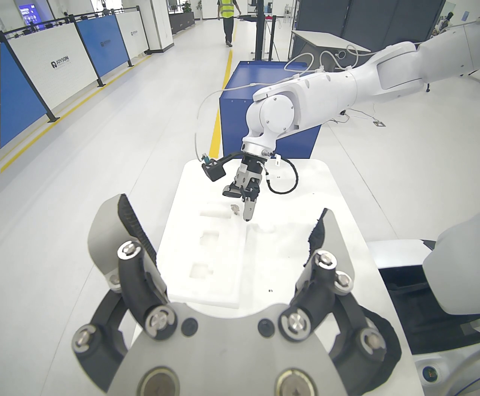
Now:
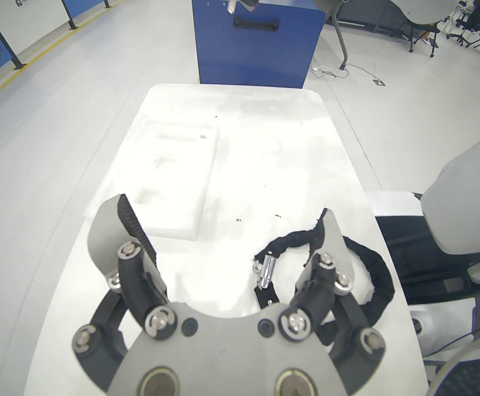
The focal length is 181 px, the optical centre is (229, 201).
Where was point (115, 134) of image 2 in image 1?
[142, 185]
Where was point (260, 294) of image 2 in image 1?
hidden
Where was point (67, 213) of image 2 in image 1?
hidden
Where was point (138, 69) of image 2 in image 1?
[161, 124]
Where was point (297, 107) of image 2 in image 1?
[308, 178]
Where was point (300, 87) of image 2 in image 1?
[309, 157]
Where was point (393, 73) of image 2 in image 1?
[392, 113]
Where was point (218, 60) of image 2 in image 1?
[240, 139]
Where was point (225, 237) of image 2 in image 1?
[261, 306]
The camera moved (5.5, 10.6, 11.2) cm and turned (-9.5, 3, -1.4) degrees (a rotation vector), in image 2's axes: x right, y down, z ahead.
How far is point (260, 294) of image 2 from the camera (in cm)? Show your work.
Match in image 1: hidden, so can't triangulate
Depth ≈ 26.8 cm
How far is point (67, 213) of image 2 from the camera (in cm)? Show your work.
Match in image 1: hidden, so can't triangulate
Depth ≈ 100.9 cm
